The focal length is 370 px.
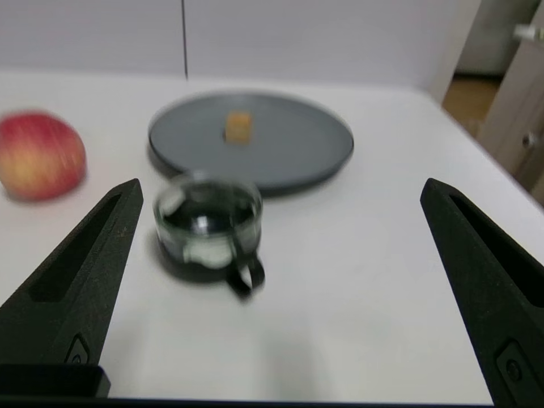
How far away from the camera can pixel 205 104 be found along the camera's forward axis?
0.478 meters

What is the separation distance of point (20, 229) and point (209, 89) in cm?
37.5

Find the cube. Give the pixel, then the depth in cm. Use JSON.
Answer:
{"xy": [238, 126], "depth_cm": 41.4}

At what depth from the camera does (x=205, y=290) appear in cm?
25.7

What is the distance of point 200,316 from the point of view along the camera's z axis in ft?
0.788

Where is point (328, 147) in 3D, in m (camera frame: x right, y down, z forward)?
(0.064, -0.064, 0.425)

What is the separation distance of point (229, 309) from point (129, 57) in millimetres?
515

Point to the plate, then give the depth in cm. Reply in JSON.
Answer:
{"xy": [302, 148], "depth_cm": 42.6}

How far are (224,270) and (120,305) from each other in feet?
0.239

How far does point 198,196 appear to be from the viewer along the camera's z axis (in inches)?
11.07

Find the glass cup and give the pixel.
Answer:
(207, 221)

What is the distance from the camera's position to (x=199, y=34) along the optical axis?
0.586m

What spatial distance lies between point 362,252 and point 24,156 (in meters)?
0.285

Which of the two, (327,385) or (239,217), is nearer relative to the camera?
(327,385)

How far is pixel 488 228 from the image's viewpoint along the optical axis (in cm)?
10.3

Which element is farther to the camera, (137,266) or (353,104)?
(353,104)

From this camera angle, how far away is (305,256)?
29.3cm

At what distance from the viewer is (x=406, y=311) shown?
259 mm

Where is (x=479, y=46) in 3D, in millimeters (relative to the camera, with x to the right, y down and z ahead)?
(1437, -1091, 2656)

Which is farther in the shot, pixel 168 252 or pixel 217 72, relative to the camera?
pixel 217 72
